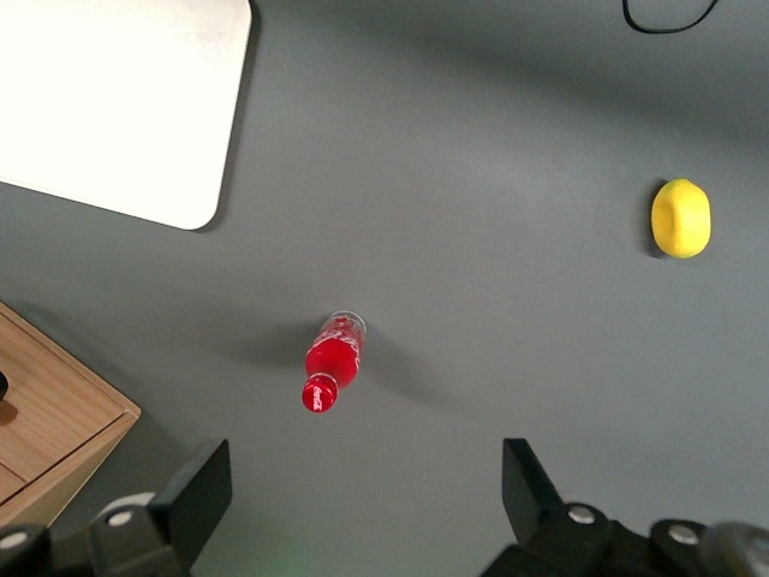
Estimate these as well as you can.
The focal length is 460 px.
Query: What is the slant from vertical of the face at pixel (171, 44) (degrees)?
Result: ~90 deg
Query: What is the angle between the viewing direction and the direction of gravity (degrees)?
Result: ~12 deg
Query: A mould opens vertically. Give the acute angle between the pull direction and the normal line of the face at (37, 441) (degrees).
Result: ~89 deg
